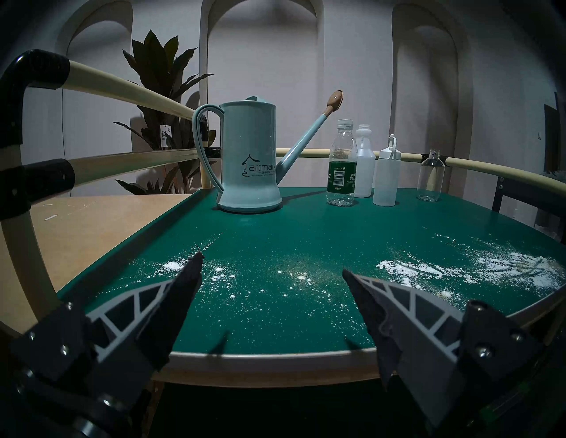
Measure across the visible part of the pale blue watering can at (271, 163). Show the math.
Real size ≈ 20.0 cm
Opposite edges: (267, 102), (274, 208)
Size in the image = √((274 - 267)² + (208 - 102)²) = 106 px
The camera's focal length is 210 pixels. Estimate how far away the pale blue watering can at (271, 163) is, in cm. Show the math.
Distance = focal length × real size / size in the image = 210 × 20.0 / 106 = 39.6 cm
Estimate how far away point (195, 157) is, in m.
0.54
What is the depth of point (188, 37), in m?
1.17
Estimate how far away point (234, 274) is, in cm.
21.8
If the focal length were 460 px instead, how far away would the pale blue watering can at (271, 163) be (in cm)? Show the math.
Distance = focal length × real size / size in the image = 460 × 20.0 / 106 = 86.8 cm
